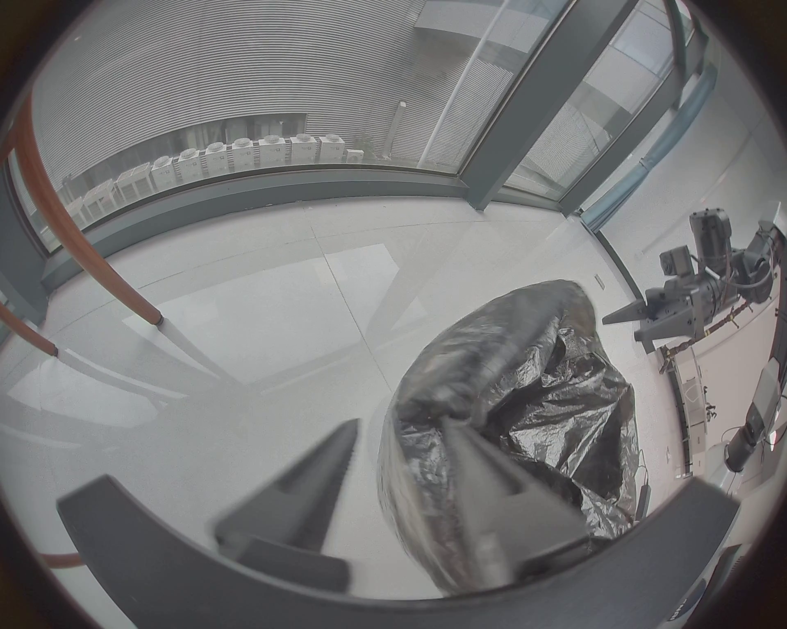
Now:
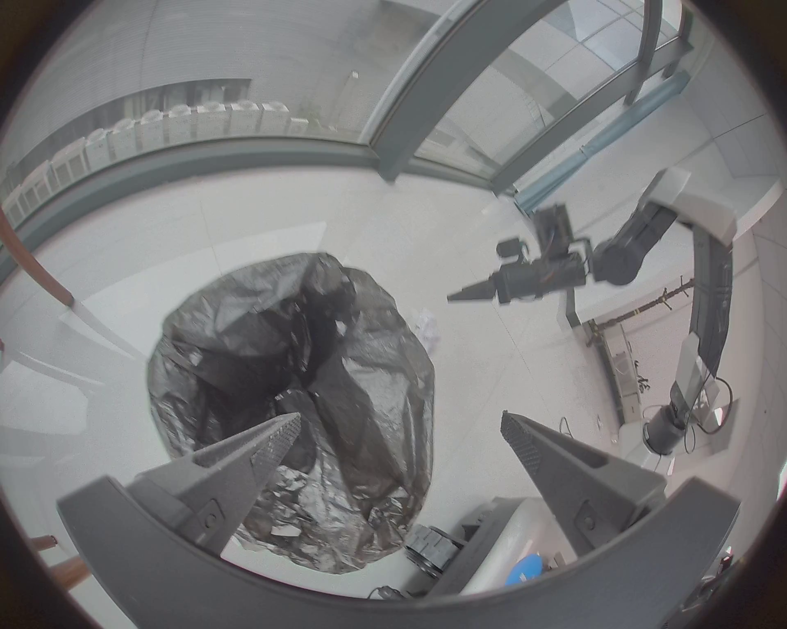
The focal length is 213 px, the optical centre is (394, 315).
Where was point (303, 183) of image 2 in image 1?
[407, 212]
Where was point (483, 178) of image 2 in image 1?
[553, 200]
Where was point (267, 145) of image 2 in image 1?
[370, 173]
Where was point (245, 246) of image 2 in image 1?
[367, 276]
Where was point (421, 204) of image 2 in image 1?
[509, 233]
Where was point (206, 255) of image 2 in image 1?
[328, 283]
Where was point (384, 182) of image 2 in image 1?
[475, 211]
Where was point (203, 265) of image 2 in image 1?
[327, 294]
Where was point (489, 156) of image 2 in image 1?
[553, 178]
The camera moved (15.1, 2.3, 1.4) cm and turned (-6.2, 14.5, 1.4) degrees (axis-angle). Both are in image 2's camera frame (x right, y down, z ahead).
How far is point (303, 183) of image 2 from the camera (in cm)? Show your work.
Same point in image 1: (407, 212)
Lens distortion: too large to triangulate
Estimated depth ≈ 53.5 cm
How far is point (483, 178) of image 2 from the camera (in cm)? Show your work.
Same point in image 1: (553, 200)
Lens distortion: too large to triangulate
Estimated depth ≈ 153.8 cm
